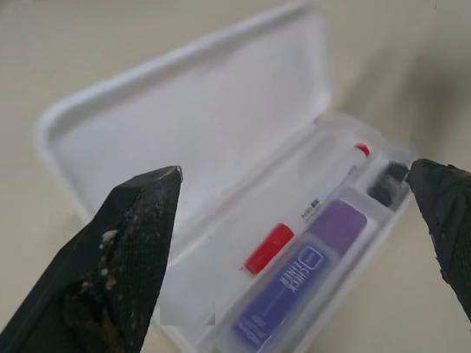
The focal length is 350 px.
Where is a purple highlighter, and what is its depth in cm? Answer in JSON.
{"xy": [333, 232], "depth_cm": 20.5}
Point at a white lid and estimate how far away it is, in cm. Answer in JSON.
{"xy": [210, 107], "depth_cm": 19.3}
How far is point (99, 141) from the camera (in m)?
0.153
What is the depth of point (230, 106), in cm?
20.4
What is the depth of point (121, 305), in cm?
6.4
